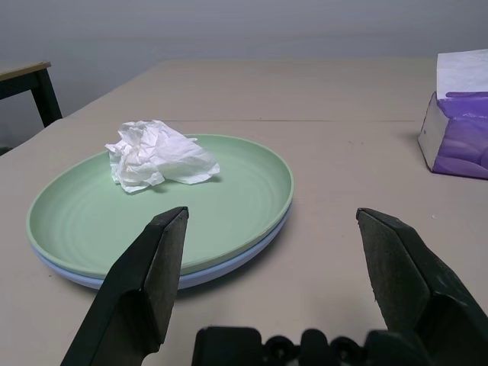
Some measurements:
Question: Looking at this photo, what's the depth of the green plate at pixel (229, 197)?
Answer: It's roughly 23.9 centimeters from the lens.

Question: Looking at this photo, what's the depth of the tissue?
Answer: It's roughly 24.8 centimeters from the lens.

Question: Looking at this photo, what's the depth of the blue plate at pixel (191, 276)?
Answer: It's roughly 15.8 centimeters from the lens.

Question: Teleop here, how wide is the tissue so I can set the jaws?
Answer: About 5.3 centimeters.

